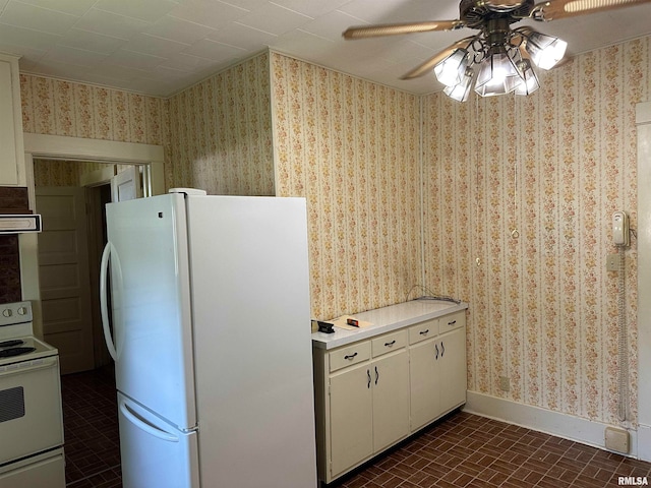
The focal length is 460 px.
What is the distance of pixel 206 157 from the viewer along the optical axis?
339 centimetres

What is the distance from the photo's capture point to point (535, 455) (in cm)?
303

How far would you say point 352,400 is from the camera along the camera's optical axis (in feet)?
9.20

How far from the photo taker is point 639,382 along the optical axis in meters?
2.94

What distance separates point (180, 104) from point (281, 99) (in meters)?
1.11

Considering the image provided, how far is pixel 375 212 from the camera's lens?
3.59 meters

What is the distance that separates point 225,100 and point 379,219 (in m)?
1.44

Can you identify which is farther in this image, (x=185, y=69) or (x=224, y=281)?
(x=185, y=69)

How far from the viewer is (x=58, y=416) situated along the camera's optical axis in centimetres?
254

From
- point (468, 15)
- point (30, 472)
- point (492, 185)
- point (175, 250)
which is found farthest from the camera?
point (492, 185)

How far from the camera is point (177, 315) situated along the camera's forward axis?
202cm

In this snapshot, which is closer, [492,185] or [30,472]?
[30,472]

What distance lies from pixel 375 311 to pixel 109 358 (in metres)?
3.36

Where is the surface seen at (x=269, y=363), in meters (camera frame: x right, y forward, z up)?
(-0.28, 2.31, -0.60)

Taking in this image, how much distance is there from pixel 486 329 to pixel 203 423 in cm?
241

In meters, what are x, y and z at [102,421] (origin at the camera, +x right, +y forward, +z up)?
(-1.83, 3.80, -1.46)

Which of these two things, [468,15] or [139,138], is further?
[139,138]

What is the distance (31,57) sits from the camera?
2.79m

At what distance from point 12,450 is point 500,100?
3777mm

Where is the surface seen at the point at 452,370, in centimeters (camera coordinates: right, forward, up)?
(99, 361, -99)

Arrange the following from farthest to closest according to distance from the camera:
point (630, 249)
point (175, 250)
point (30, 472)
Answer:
point (630, 249), point (30, 472), point (175, 250)

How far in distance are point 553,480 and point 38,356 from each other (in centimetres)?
300

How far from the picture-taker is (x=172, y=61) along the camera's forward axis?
115 inches
